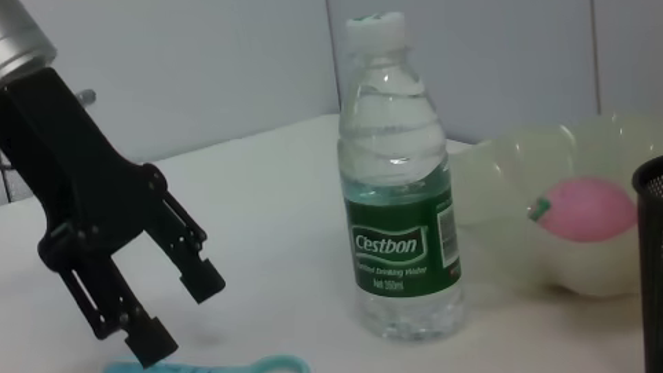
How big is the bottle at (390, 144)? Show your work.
Actual span ≈ 17.8 cm
Edge pixels: (375, 15), (415, 340)
Span in pixels = √((415 − 375)² + (340 − 15)²) = 327 px
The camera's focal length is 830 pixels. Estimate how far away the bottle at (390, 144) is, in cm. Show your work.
Distance from the camera = focal length × actual span / span in pixels = 830 × 17.8 / 327 = 45.2 cm
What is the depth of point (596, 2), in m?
0.613
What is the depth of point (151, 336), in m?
0.407
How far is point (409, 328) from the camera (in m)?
0.456
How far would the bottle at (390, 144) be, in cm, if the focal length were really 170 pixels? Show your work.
Distance from the camera = focal length × actual span / span in pixels = 170 × 17.8 / 327 = 9.3 cm
